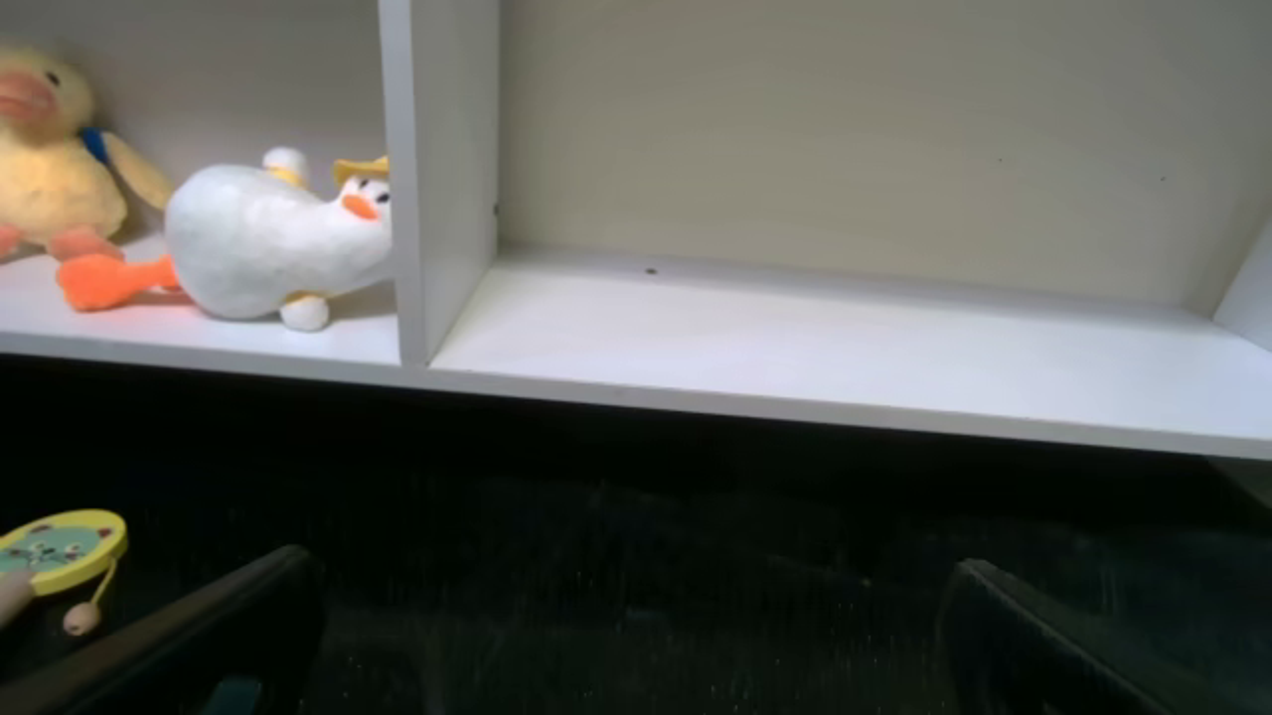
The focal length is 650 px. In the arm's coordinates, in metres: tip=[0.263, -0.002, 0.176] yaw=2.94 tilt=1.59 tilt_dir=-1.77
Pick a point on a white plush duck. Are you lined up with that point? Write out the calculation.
White plush duck: at (275, 249)
Going straight down, the gripper lands: below the image
Error right in the image ≈ -0.169 m
Error up in the image ≈ 0.214 m
Image right, in the arm's axes = (cos(yaw), sin(yaw)) = (cos(2.94), sin(2.94)) = (-0.980, 0.200)
Image up, in the arm's axes = (-sin(yaw), cos(yaw)) = (-0.200, -0.980)
Move = error right × image right + error up × image up = -0.169 × (-0.980, 0.200) + 0.214 × (-0.200, -0.980) = (0.123, -0.244) m
New position = tip + move = (0.263, -0.002) + (0.123, -0.244) = (0.386, -0.246) m
Distance to move = √(0.123² + (-0.244)²) = 0.273 m
Lined up (within 0.02 m)? 0.273 ≥ 0.02, so no
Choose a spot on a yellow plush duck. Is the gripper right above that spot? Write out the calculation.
Yellow plush duck: at (64, 209)
Going straight down, the gripper lands: below the image
Error right in the image ≈ -0.322 m
Error up in the image ≈ 0.279 m
Image right, in the arm's axes = (cos(yaw), sin(yaw)) = (cos(2.94), sin(2.94)) = (-0.980, 0.200)
Image up, in the arm's axes = (-sin(yaw), cos(yaw)) = (-0.200, -0.980)
Move = error right × image right + error up × image up = -0.322 × (-0.980, 0.200) + 0.279 × (-0.200, -0.980) = (0.260, -0.338) m
New position = tip + move = (0.263, -0.002) + (0.260, -0.338) = (0.523, -0.340) m
Distance to move = √(0.260² + (-0.338)²) = 0.426 m
Lined up (within 0.02 m)? 0.426 ≥ 0.02, so no
